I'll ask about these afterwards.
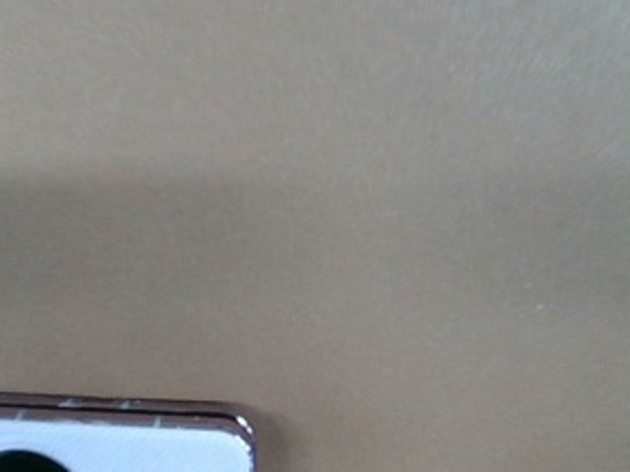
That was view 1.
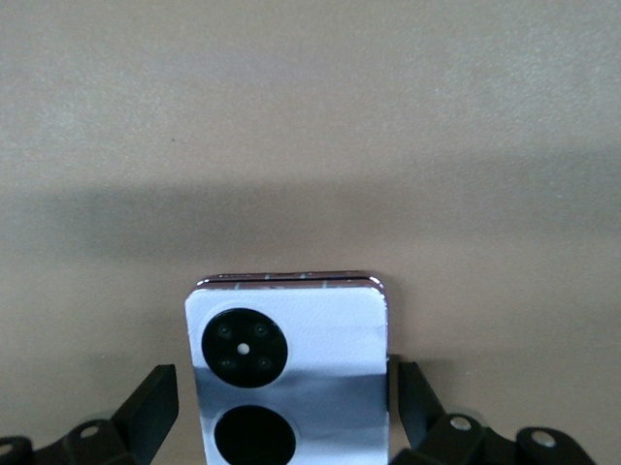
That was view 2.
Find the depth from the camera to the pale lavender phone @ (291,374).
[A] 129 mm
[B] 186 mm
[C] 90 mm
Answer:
[A] 129 mm
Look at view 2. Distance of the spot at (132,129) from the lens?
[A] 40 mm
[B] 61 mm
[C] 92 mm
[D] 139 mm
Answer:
[D] 139 mm
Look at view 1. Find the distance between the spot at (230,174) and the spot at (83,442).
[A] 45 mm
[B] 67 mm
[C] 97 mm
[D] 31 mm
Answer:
[B] 67 mm
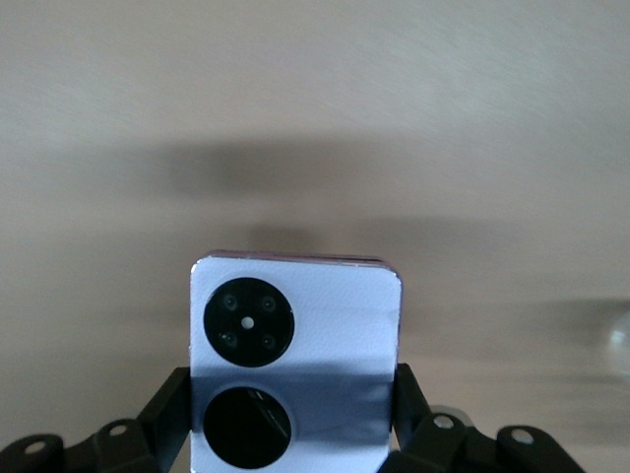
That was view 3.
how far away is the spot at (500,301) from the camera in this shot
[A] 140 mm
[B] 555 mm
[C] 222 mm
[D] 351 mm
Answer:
[C] 222 mm
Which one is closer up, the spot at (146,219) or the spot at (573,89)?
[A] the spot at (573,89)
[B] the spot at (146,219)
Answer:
[A] the spot at (573,89)
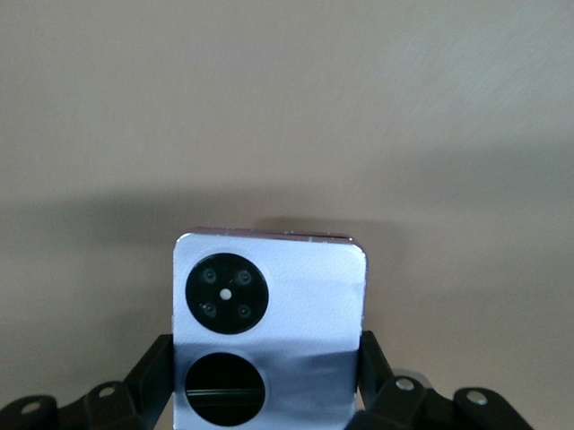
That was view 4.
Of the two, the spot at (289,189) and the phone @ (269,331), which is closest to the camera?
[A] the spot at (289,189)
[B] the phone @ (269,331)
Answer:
[B] the phone @ (269,331)
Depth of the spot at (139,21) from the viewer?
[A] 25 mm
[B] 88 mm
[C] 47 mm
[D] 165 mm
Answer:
[D] 165 mm
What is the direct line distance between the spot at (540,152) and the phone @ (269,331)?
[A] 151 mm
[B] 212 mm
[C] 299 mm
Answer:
[A] 151 mm
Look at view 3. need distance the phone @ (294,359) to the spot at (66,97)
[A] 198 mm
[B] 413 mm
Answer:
[A] 198 mm
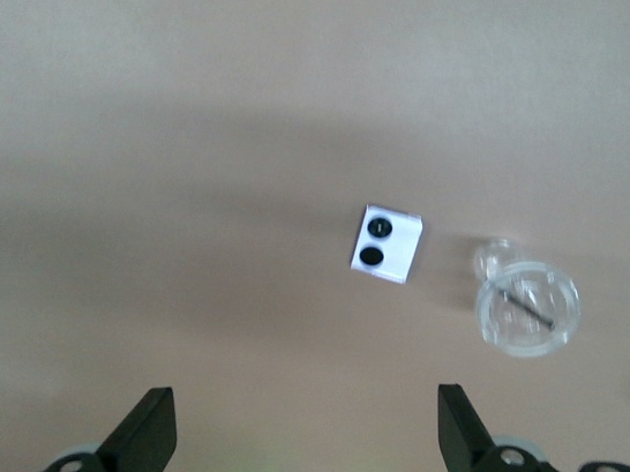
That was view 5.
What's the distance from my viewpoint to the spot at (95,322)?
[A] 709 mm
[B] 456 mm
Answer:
[A] 709 mm
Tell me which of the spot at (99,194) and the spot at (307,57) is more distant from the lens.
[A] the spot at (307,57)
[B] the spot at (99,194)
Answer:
[B] the spot at (99,194)
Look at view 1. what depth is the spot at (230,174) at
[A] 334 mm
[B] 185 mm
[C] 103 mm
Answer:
[B] 185 mm
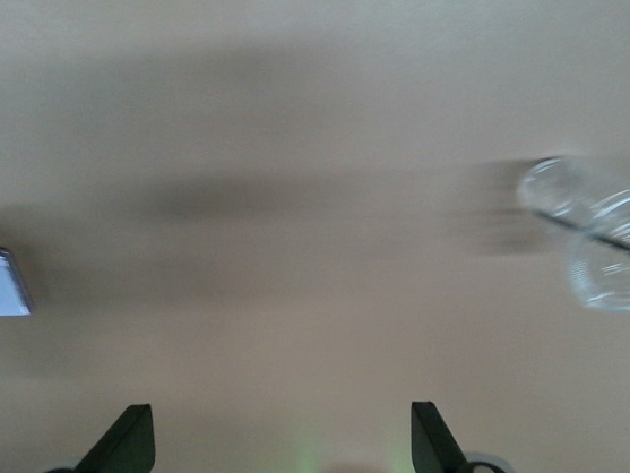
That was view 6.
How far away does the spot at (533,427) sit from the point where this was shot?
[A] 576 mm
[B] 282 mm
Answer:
[A] 576 mm
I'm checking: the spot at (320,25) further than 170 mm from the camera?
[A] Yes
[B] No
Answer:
[A] Yes
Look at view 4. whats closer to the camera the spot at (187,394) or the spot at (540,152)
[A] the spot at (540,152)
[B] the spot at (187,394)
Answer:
[B] the spot at (187,394)
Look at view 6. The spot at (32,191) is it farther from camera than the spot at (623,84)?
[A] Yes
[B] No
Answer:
[A] Yes
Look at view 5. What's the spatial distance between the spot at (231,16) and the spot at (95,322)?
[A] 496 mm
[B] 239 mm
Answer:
[A] 496 mm
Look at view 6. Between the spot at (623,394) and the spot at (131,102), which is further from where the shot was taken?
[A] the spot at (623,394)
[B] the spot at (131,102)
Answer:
[A] the spot at (623,394)
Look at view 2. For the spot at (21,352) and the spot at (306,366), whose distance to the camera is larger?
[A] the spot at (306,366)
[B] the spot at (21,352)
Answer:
[B] the spot at (21,352)
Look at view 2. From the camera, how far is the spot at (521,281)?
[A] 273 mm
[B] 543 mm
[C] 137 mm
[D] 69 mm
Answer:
[C] 137 mm
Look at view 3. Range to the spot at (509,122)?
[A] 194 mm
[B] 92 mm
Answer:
[A] 194 mm
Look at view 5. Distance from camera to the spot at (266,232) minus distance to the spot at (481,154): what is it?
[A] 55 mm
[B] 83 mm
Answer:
[B] 83 mm
